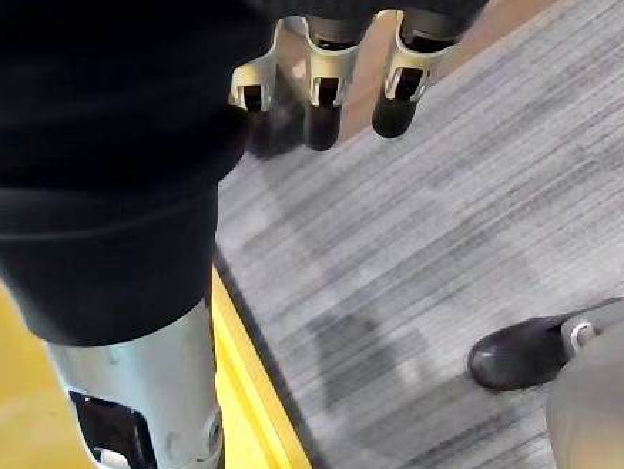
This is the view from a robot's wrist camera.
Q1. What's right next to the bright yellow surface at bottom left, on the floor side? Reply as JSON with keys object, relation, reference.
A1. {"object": "carpet", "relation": "next to", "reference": "yellow surface"}

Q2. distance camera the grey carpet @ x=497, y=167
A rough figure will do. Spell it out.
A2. Sixty centimetres

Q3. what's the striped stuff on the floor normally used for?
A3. covering the floor

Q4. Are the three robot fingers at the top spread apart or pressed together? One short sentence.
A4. The three fingers at the top are spread apart with gaps between them.

